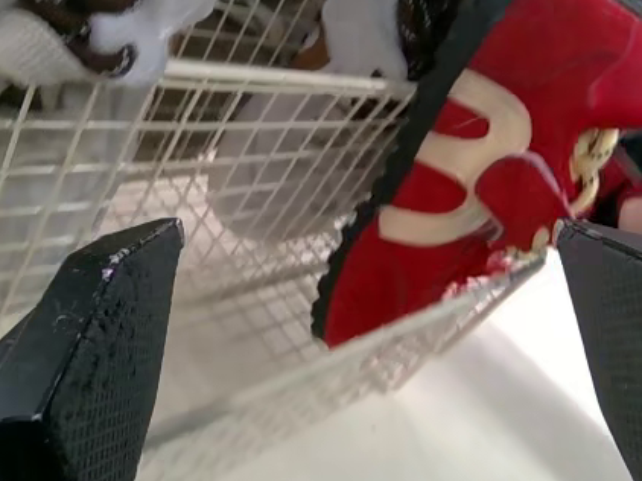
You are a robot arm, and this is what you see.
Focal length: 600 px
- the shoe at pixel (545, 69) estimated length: 158 millimetres
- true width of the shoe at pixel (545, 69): 62 millimetres
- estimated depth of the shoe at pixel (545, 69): 186 millimetres
